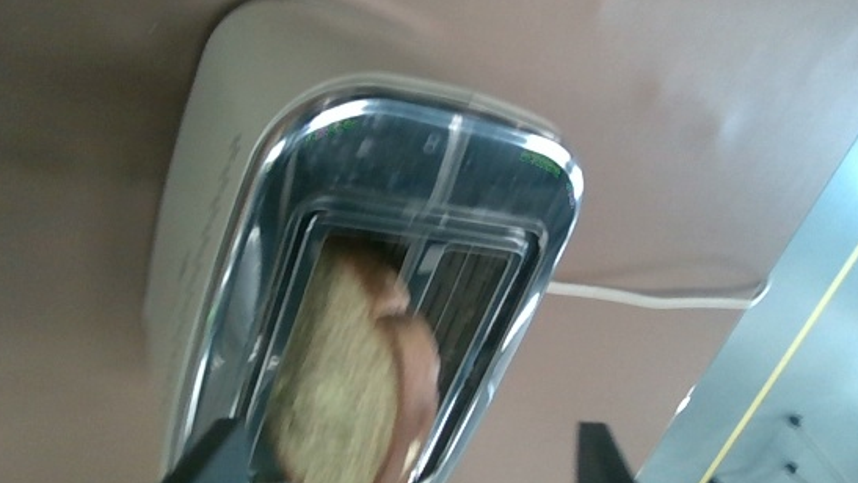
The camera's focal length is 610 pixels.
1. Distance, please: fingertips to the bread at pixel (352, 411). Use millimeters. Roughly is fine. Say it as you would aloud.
eighty-three millimetres
